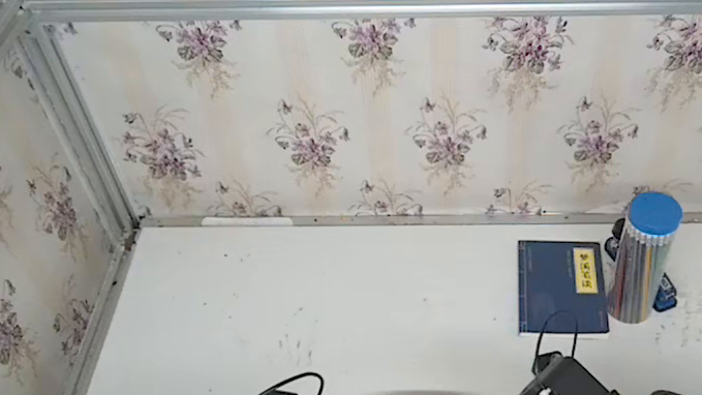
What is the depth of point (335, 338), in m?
1.086
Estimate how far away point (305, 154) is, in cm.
118.4
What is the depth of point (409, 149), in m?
1.176
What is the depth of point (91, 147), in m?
1.120
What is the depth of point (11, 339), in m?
0.973
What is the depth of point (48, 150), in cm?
107.4
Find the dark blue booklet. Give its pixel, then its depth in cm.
(560, 283), 114.0 cm
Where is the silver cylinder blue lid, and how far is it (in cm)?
(638, 250), 98.7 cm
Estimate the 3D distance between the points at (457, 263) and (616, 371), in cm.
29.5
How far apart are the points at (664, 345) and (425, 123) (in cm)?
48.5
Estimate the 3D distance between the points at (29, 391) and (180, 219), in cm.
37.2
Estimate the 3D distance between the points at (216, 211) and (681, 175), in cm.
77.1
